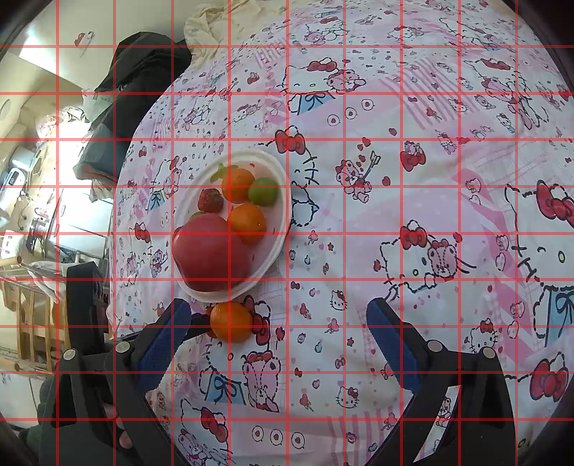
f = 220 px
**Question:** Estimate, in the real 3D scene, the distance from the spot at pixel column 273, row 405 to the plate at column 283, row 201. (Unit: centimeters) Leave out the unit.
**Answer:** 19.9

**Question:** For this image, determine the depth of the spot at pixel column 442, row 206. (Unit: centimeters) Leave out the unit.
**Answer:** 14.0

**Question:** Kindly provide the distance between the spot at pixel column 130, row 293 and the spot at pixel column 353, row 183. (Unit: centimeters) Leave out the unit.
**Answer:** 40.3

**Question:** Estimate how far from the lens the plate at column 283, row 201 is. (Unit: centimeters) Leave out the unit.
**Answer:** 22.6

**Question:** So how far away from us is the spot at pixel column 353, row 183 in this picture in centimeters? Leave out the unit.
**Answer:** 20.3

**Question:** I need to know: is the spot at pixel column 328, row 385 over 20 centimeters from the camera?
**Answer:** No.

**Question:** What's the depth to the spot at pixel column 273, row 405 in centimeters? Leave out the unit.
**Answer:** 15.3

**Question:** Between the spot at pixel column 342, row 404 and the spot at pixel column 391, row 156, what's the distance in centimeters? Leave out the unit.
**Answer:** 21.8

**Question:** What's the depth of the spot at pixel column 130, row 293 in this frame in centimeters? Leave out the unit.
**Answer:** 33.4

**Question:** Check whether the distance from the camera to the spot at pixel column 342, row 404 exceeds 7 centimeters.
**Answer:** Yes.

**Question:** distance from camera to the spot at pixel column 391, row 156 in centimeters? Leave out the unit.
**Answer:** 18.0

